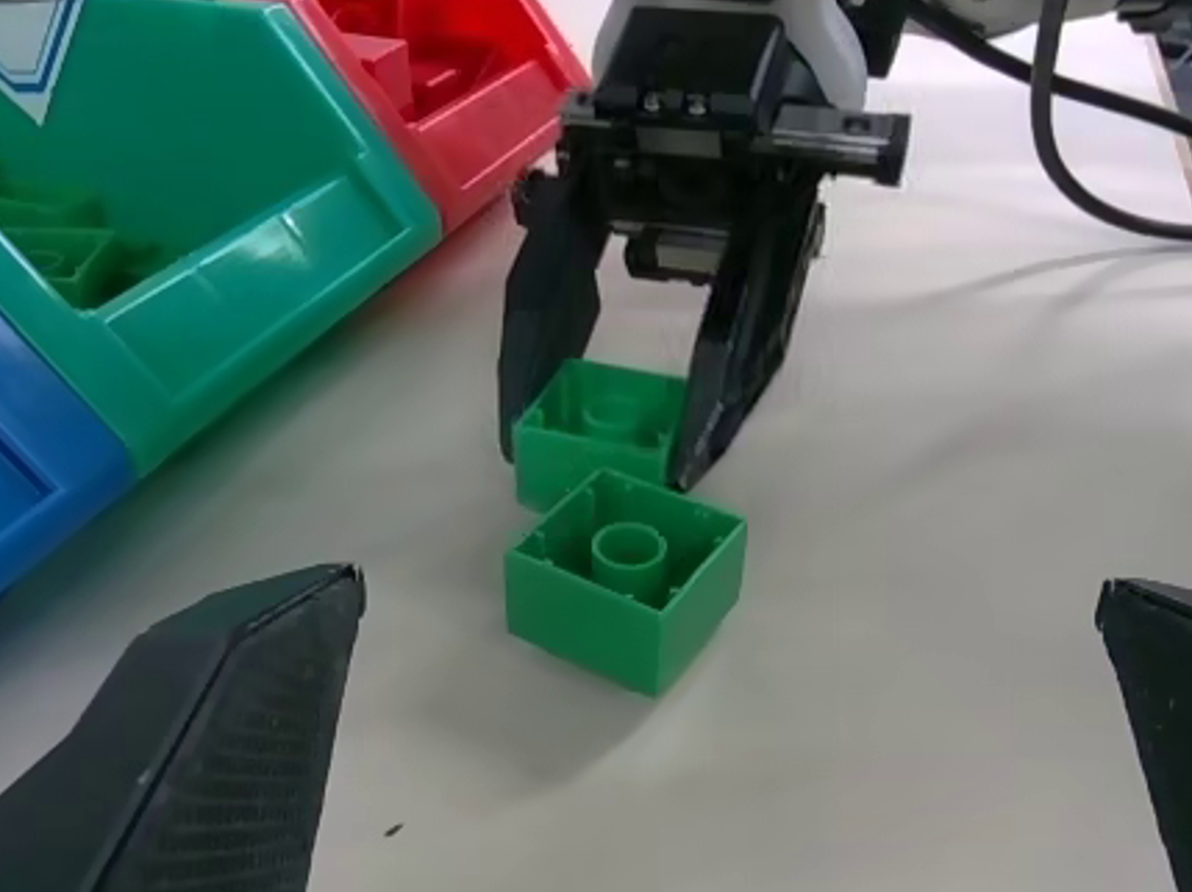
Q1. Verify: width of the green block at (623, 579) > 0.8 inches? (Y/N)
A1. Y

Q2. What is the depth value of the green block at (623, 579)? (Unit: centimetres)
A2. 18.7 centimetres

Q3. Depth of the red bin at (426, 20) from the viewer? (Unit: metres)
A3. 0.373 metres

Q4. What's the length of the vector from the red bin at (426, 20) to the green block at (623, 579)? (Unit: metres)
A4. 0.273 metres

